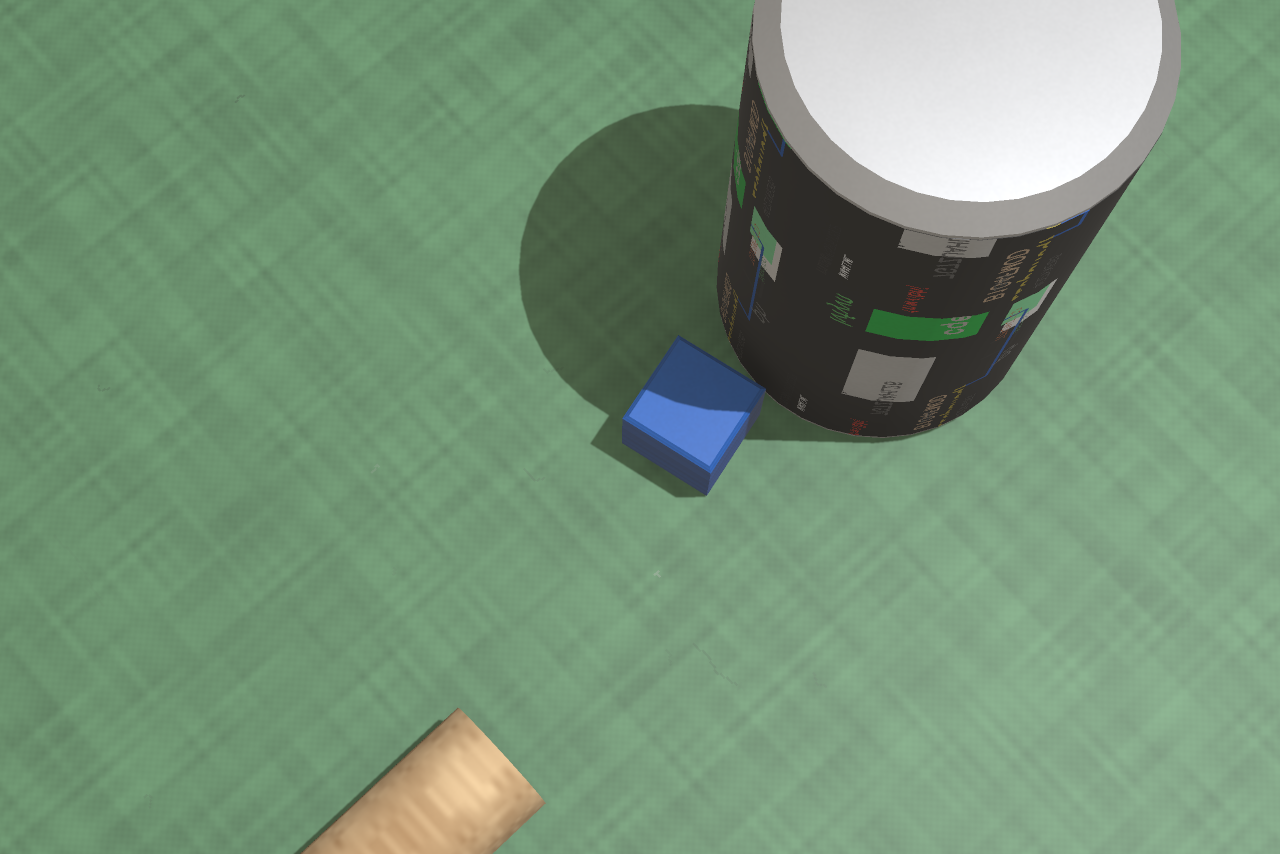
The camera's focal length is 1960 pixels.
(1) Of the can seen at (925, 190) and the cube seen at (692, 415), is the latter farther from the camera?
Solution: Yes
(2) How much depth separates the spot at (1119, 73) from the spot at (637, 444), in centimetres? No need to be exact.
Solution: Just about 10 cm.
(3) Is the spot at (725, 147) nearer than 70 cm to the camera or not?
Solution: Yes
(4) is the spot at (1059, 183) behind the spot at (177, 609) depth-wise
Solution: No
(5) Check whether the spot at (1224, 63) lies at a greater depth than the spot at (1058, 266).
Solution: Yes
